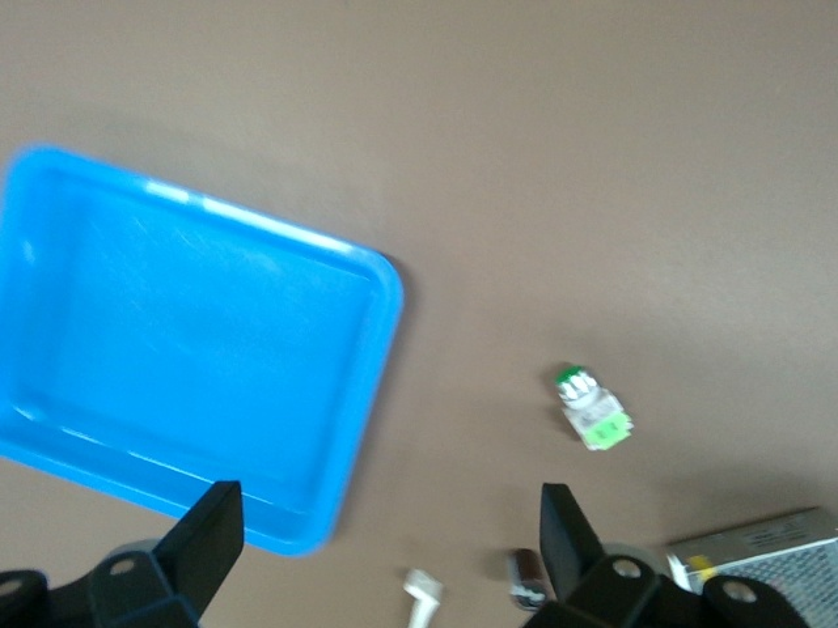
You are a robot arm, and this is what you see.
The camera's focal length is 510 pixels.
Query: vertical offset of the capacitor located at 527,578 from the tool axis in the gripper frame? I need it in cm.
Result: The gripper's vertical error to the capacitor located at 527,578, expressed in its own frame, is 16.2cm down.
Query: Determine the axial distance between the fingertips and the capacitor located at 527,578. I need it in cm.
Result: The forward distance from the fingertips along the gripper's pointing direction to the capacitor located at 527,578 is 22.0cm.
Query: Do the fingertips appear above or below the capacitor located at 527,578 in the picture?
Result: The fingertips appear above the capacitor located at 527,578 in the picture.
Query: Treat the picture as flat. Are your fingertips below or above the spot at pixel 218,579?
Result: The fingertips appear above the spot at pixel 218,579 in the picture.
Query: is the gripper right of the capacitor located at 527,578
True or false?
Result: false
